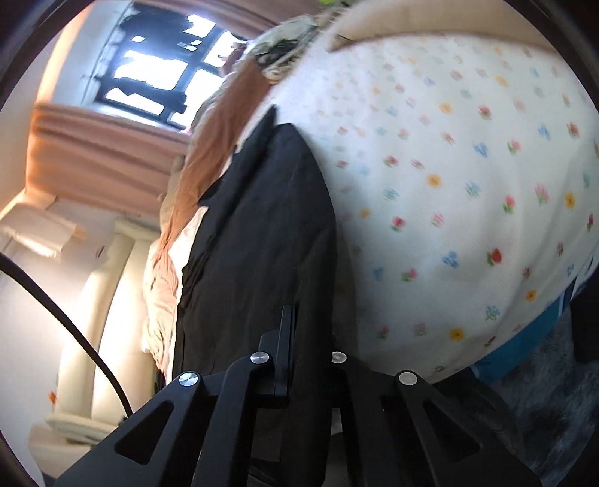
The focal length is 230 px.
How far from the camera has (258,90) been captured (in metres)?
0.768

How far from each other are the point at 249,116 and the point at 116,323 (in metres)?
1.586

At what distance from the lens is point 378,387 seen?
68 mm

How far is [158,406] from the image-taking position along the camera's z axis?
0.051m

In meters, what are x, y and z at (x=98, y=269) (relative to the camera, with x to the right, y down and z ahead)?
(-1.671, 0.136, 1.439)

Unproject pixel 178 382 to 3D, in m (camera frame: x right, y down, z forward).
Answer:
(-0.040, 0.044, 0.064)

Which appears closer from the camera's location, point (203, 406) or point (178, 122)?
point (203, 406)

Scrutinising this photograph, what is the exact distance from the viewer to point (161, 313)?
3.588ft

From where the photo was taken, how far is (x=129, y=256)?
1.710 meters

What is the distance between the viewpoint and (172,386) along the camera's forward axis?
6.1cm

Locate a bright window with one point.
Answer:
(157, 70)

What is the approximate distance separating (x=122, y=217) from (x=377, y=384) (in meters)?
2.381

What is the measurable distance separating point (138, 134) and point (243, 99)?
3.765ft

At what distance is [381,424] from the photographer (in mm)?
48

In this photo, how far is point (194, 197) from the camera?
97.5 cm

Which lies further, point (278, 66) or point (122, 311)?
point (122, 311)

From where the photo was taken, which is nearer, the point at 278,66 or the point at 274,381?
the point at 274,381

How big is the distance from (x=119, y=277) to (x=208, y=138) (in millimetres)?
1431
